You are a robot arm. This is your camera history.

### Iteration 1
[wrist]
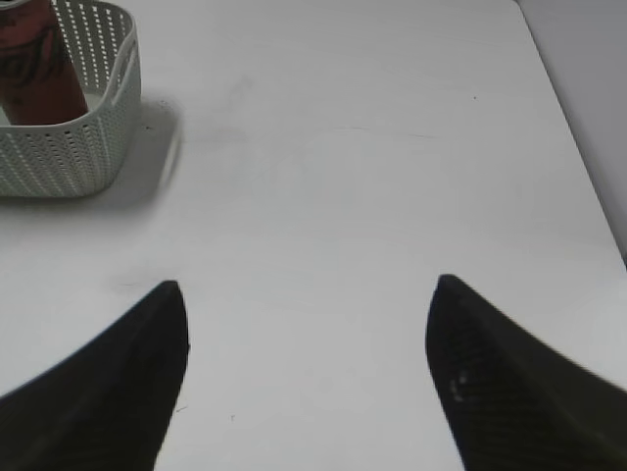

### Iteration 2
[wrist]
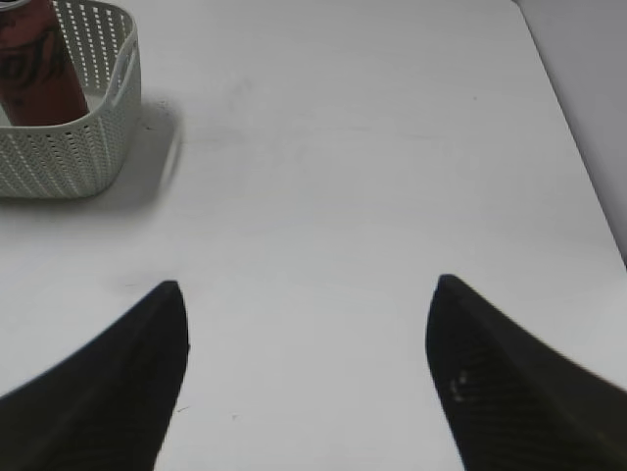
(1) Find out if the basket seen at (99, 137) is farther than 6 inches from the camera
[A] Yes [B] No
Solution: A
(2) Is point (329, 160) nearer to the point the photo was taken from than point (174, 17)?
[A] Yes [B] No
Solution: A
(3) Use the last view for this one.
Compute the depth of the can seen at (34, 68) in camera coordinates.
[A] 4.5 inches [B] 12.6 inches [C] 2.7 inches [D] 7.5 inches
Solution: B
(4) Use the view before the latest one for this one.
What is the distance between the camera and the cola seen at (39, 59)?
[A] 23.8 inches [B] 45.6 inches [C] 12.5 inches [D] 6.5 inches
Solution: C
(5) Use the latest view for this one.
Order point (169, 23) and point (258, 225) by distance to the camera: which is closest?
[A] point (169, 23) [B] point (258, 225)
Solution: B
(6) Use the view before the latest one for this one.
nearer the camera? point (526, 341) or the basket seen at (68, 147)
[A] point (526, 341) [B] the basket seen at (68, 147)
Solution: A
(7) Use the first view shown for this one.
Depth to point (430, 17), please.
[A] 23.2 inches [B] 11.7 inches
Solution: A
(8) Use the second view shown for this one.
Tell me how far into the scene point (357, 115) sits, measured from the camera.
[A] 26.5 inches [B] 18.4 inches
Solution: B
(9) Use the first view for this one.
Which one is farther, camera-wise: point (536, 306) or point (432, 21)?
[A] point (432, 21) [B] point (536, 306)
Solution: A
